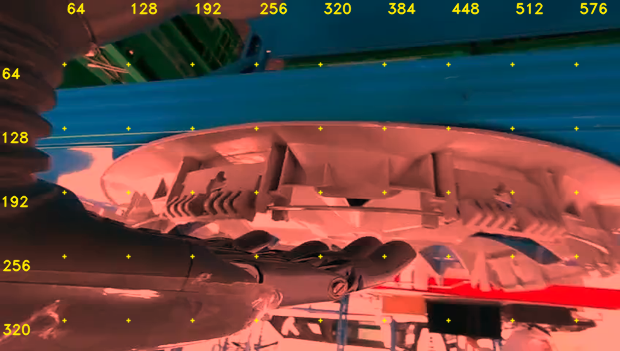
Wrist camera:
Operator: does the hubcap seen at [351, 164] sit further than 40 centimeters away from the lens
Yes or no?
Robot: No.
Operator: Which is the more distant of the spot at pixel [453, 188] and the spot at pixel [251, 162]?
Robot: The spot at pixel [251, 162] is further.
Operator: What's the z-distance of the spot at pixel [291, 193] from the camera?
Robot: Around 16.9 centimeters.
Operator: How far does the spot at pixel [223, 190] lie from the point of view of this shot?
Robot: The spot at pixel [223, 190] sits about 17.9 centimeters away.
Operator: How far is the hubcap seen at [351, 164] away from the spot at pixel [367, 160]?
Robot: Straight line: 1.0 centimeters.
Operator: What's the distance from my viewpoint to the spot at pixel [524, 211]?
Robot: Depth: 17.1 centimeters.
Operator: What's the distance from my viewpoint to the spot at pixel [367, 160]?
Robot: I'd estimate 17.5 centimeters.
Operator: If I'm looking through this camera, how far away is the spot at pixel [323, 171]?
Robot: Roughly 17.3 centimeters.
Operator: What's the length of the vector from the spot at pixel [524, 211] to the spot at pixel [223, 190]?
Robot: Best guess: 16.7 centimeters.
